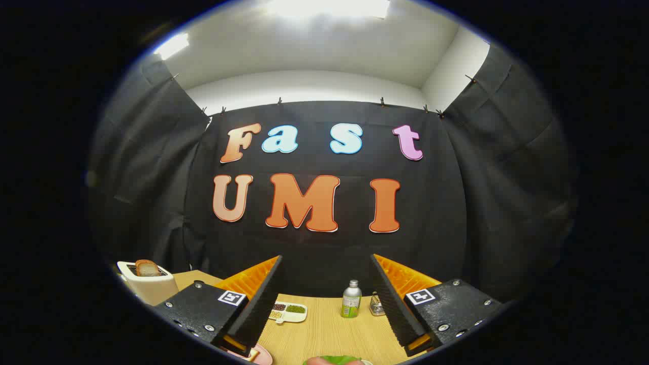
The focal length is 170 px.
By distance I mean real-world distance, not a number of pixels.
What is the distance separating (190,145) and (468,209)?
2122mm

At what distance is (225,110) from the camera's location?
1419 mm

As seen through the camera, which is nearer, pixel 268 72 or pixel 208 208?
pixel 208 208

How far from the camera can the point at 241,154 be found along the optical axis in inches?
41.18

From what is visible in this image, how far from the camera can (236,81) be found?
5.520 feet

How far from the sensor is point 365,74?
1877mm

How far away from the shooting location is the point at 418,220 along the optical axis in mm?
783

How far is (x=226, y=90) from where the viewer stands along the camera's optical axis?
5.252 ft

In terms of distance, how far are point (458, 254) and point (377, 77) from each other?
2.58 metres

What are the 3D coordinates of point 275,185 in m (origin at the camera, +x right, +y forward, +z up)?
(-0.272, 0.904, -0.020)

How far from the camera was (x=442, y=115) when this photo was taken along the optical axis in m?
1.09

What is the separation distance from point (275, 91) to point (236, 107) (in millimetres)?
496

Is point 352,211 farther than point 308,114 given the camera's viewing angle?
No

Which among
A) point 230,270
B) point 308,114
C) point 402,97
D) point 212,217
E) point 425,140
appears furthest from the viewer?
point 402,97

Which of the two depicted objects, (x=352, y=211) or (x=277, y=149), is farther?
(x=277, y=149)

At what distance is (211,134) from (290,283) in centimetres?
143.2

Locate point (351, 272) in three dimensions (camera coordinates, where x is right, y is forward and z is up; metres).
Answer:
(0.128, 0.686, -0.496)

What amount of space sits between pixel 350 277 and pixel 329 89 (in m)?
2.04

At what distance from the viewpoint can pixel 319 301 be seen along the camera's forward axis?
0.54m

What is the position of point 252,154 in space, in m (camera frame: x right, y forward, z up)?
(-0.479, 1.033, 0.216)

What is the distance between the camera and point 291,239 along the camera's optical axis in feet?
2.56

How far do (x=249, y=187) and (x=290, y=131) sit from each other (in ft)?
1.68

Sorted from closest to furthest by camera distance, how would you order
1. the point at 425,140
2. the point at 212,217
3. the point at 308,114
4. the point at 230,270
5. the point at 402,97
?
the point at 230,270
the point at 212,217
the point at 425,140
the point at 308,114
the point at 402,97
